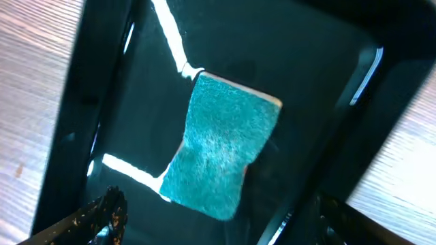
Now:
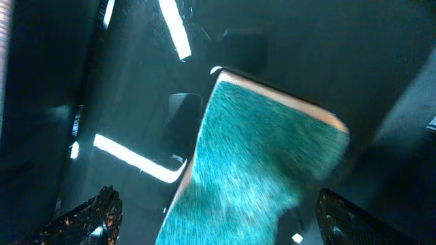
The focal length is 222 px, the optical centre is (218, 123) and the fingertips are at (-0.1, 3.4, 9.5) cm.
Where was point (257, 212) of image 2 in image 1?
[227, 163]
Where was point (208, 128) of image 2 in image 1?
[193, 106]
